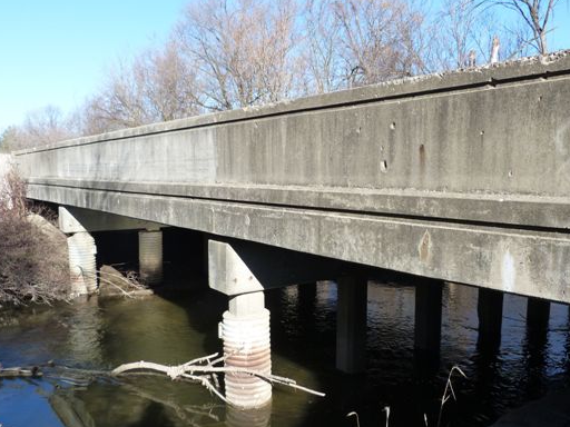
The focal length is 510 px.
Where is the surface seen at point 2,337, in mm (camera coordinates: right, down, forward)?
(-6802, 3002, 12531)

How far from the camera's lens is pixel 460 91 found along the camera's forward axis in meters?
3.89

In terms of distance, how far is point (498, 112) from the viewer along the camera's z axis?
363 centimetres

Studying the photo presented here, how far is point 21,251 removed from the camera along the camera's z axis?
601 inches

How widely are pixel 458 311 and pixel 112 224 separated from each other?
11048 mm

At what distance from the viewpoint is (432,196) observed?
403 centimetres

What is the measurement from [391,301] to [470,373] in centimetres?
586

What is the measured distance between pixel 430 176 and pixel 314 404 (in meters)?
5.72

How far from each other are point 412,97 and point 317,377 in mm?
6991

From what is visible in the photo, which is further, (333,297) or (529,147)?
(333,297)

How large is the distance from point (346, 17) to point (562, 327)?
53.7 ft

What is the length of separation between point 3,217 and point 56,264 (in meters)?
2.24

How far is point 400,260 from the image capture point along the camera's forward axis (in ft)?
14.3

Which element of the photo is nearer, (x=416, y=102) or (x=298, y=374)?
(x=416, y=102)

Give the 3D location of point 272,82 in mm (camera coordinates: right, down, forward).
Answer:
(-584, -6096, 24226)

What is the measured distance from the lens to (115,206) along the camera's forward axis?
35.2 feet

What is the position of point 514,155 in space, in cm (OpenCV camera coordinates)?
(162, -41, 356)

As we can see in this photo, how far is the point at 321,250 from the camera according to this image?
527 centimetres

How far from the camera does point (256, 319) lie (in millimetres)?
7633

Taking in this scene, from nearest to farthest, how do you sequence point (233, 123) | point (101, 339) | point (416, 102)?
1. point (416, 102)
2. point (233, 123)
3. point (101, 339)

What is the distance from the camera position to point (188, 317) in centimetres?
1437

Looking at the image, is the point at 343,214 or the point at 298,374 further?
the point at 298,374

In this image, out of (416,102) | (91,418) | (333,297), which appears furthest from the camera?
(333,297)
